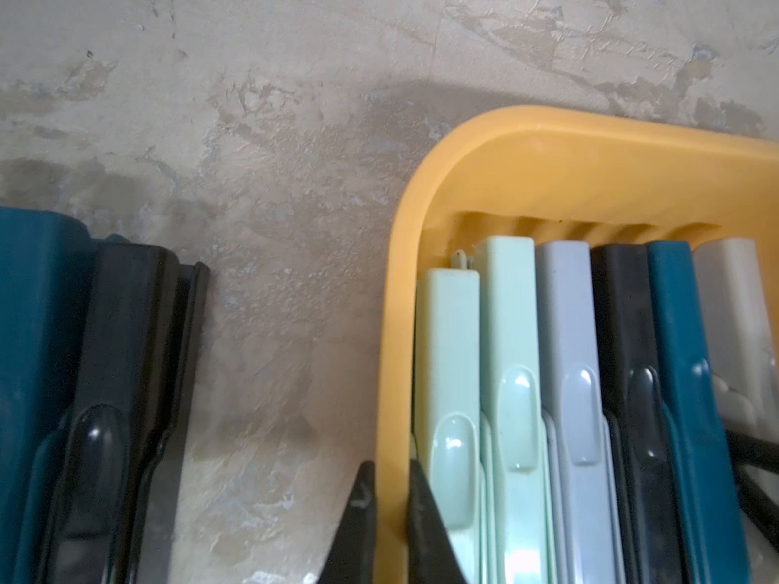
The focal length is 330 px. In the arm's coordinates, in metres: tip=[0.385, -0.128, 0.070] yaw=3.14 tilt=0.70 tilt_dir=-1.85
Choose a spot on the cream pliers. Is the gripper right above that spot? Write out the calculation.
Cream pliers: at (732, 318)
Spot straight below the gripper: (371, 435)
Gap right in the image ≈ 0.161 m
Gap up in the image ≈ 0.047 m
Image right, in the arm's axes = (cos(yaw), sin(yaw)) = (cos(3.14), sin(3.14)) = (-1.000, 0.002)
Image up, in the arm's axes = (-sin(yaw), cos(yaw)) = (-0.002, -1.000)
Move = gap right × image right + gap up × image up = 0.161 × (-1.000, 0.002) + 0.047 × (-0.002, -1.000) = (-0.161, -0.047) m
Goal = tip + move = (0.385, -0.128) + (-0.161, -0.047) = (0.224, -0.175) m
Distance to move = √((-0.161)² + (-0.047)²) = 0.168 m
Lined up (within 0.02 m)? 0.168 ≥ 0.02, so no
